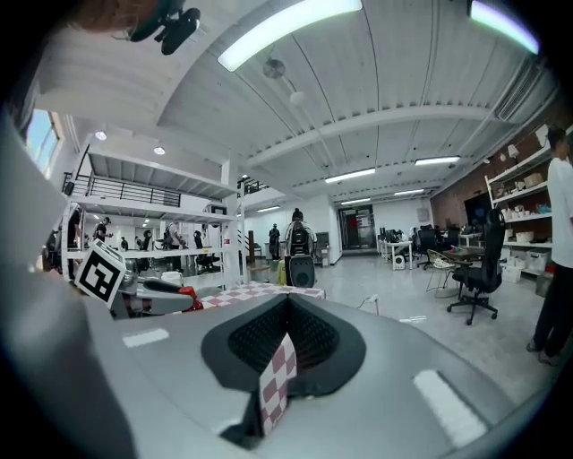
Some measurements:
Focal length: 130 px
The distance between the lens and pixel (320, 134) is 1.8 m.
The estimated depth of pixel (257, 137) from the camera is 2.1 m.
Seen from the camera, pixel (345, 151) lies at a depth of 2.5 m.
Between pixel (187, 128) and pixel (171, 296), the nearer to the camera turns out to be pixel (171, 296).
Straight-line distance, pixel (271, 105) to pixel (345, 151): 1.8 m.
Pixel (271, 105) appears at a camera distance of 1.4 m.
